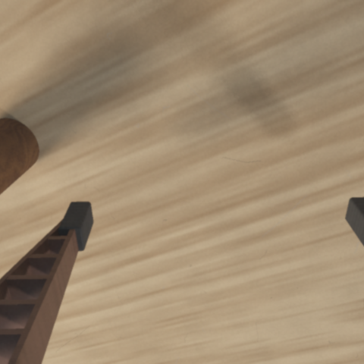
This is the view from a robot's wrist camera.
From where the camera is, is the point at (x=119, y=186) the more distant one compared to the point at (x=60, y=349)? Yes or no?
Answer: No
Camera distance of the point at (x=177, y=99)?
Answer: ~16.5 centimeters
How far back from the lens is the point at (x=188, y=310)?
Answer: ~22.2 centimeters
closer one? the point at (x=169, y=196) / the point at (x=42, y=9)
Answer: The point at (x=42, y=9)
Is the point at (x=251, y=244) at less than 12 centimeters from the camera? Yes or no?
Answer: No
